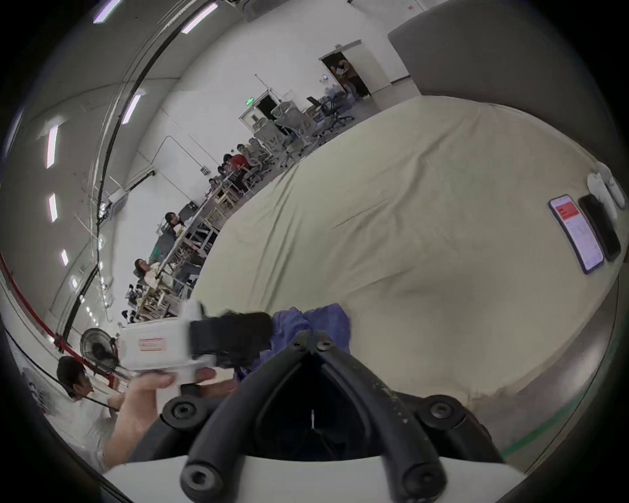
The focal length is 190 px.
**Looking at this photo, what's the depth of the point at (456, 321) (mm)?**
Close to 208mm.

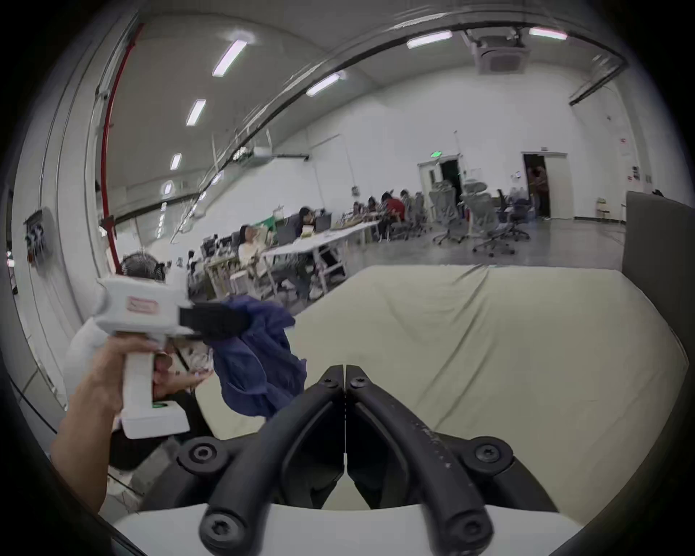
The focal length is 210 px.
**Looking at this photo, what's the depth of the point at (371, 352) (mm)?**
Close to 728mm.

